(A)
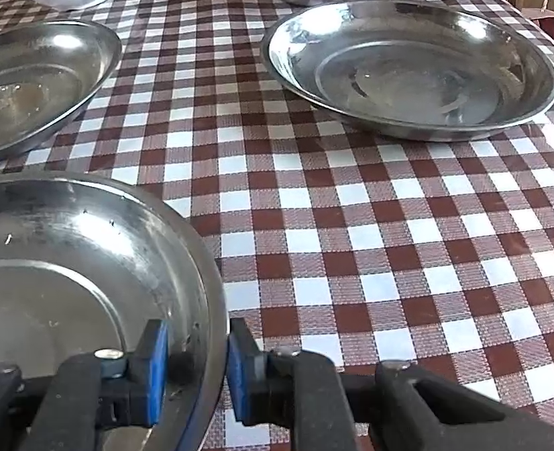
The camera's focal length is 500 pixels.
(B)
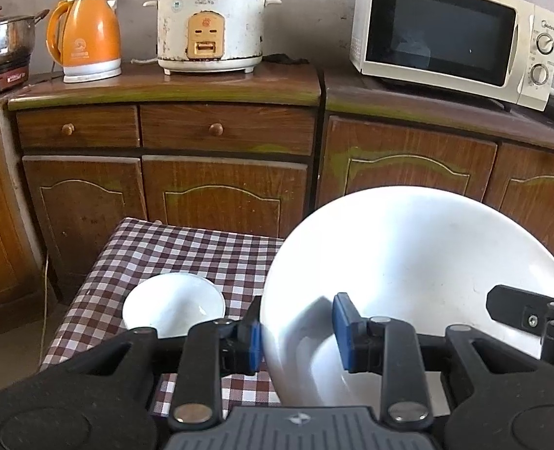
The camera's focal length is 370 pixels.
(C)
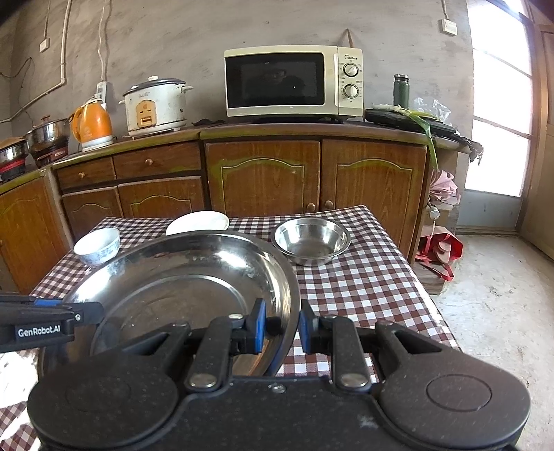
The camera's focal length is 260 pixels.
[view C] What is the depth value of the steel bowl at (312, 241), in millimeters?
about 592 mm
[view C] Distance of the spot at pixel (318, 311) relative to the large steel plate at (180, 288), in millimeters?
about 278 mm
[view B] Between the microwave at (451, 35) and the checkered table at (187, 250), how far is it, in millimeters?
about 672 mm
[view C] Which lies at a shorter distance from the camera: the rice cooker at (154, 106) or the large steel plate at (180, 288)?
the large steel plate
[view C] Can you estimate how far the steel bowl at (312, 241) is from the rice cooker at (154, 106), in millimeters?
about 800 mm
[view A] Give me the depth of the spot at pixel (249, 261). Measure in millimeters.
about 228 mm
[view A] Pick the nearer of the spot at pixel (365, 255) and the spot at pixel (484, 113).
the spot at pixel (365, 255)
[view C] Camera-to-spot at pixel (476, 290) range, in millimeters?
about 1021 mm
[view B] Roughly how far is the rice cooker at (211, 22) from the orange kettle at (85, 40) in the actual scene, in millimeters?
about 334 mm
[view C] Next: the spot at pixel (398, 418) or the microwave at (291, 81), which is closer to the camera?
the spot at pixel (398, 418)
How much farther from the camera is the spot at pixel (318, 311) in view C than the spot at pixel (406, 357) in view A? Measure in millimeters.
226 mm
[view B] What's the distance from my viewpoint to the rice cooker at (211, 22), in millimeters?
about 684 mm
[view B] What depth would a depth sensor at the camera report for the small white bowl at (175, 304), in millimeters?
about 471 mm
